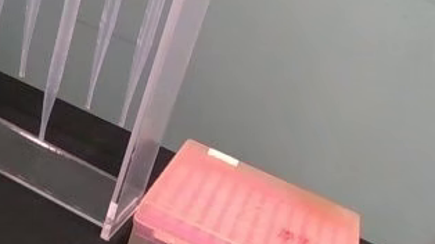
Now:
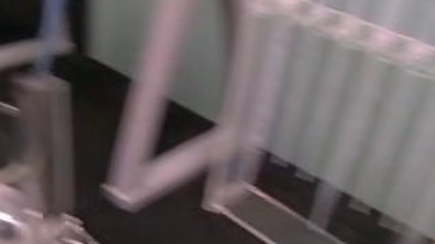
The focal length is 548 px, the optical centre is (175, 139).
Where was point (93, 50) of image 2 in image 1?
out of view
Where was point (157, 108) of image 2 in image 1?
out of view
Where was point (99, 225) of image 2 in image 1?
out of view
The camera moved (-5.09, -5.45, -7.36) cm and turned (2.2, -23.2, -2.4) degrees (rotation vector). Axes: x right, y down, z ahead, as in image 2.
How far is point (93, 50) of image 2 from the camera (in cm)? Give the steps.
Same point in image 1: out of view, so can't triangulate
Depth by eye ≈ 113.1 cm
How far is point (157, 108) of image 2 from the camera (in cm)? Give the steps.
Same point in image 1: out of view, so can't triangulate
Depth by eye ≈ 41.5 cm
